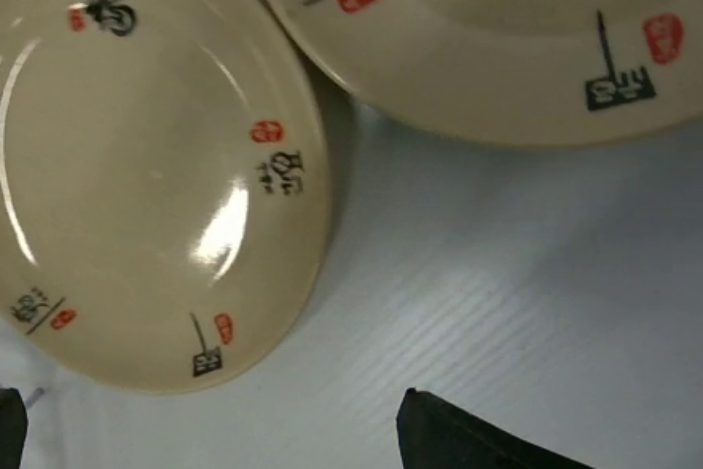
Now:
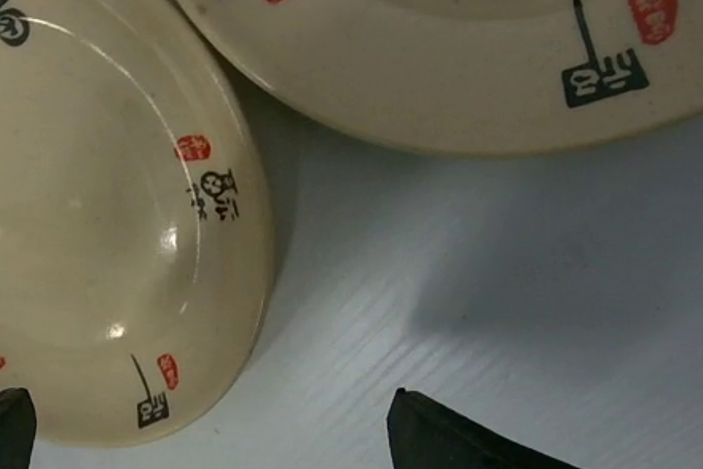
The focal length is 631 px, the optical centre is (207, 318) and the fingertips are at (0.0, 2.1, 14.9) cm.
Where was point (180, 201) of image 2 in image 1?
[250, 177]
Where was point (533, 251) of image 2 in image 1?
[553, 231]
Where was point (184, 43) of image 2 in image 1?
[272, 41]
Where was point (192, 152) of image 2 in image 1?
[265, 135]
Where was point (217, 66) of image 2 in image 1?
[298, 61]
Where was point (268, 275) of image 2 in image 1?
[323, 244]
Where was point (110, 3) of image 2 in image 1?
[215, 6]
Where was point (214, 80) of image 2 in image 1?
[294, 73]
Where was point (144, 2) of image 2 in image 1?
[242, 5]
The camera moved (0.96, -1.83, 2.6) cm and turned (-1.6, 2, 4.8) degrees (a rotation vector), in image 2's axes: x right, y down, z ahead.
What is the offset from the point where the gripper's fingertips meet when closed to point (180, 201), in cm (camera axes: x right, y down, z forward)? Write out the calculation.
Match in image 1: (250, 177)
Lens distortion: small
Without the rotation = (250, 177) rotated by (1.6, -2, -4.8) degrees = (215, 156)
Disparity in y = 156 - 201 = -45 px
Pixels from centre = 156 - 318 = -162 px
Depth = (focal length · move down - pixels from centre · move ahead) / disparity = (631 · (-1.83) - (-162) · 2.6) / (-45) = (-1154.73 - (-421.2)) / (-45) = -733.53 / (-45) = 16.3 cm
Right of the camera = (x - centre x) · depth / focal length = (180 - 207) · 16.3 / 631 = -0.7 cm
Down from the camera = (y - centre y) · depth / focal length = (201 - 318) · 16.3 / 631 = -3.0 cm
Offset = (right, down, depth) - fingertips = (-0.7, -3.0, 16.3) - (0.0, 2.1, 14.9) = (-0.7, -5.1, 1.4) cm
Between the fingers? no
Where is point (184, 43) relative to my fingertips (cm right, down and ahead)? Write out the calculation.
Match in image 1: (272, 41)
Lens distortion: small
Without the rotation = (272, 41) rotated by (1.6, -2, -4.8) degrees = (226, 17)
Disparity in x = 226 - 184 = 42 px
Pixels from centre = 226 - 207 = 19 px
Depth = (focal length · move right - pixels from centre · move ahead) / disparity = (631 · 0.96 - 19 · 2.6) / 42 = (605.76 - 49.4) / 42 = 556.36 / 42 = 13.2 cm
Right of the camera = (x - centre x) · depth / focal length = (184 - 207) · 13.2 / 631 = -0.5 cm
Down from the camera = (y - centre y) · depth / focal length = (43 - 318) · 13.2 / 631 = -5.8 cm
Offset = (right, down, depth) - fingertips = (-0.5, -5.8, 13.2) - (0.0, 2.1, 14.9) = (-0.5, -7.9, -1.7) cm
Between the fingers? no
